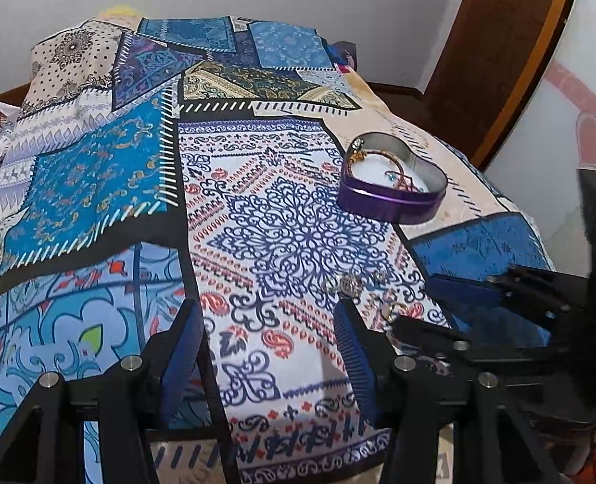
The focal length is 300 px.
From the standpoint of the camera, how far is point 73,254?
16.9 centimetres

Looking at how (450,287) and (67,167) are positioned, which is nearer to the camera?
(450,287)

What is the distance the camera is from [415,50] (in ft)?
5.542

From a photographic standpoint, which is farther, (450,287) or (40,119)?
(40,119)

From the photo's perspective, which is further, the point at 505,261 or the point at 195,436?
the point at 505,261

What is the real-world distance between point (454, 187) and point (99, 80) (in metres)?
0.556

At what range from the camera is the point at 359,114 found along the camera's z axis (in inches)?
14.49

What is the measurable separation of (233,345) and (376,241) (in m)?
0.141

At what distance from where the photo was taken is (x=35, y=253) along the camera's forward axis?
0.557 feet

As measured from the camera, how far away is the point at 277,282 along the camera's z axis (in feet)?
0.593

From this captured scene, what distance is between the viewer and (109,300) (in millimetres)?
132

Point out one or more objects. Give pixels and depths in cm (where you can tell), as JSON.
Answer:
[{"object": "patchwork bedspread", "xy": [100, 170], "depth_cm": 22.0}, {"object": "brown door", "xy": [504, 32]}, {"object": "gold ring", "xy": [397, 308]}, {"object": "purple heart-shaped tin", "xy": [394, 198], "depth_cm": 22.8}]

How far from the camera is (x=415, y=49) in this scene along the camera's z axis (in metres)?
1.677

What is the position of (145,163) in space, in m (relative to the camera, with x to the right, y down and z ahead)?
(-0.133, -0.069, 0.229)

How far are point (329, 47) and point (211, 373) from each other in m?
0.838

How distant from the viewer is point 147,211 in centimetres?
18.2

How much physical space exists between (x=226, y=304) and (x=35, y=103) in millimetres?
553

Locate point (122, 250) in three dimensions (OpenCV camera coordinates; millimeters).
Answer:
(-106, 6, 157)
